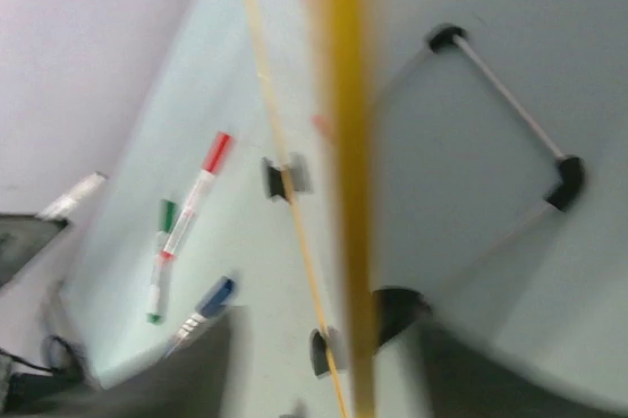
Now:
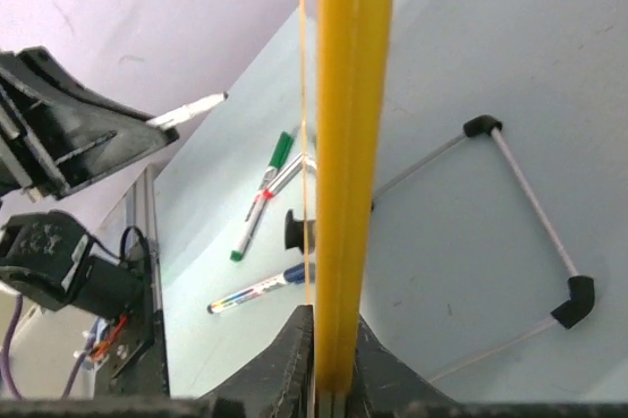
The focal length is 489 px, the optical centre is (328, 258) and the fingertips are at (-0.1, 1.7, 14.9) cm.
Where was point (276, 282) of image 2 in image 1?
[196, 322]
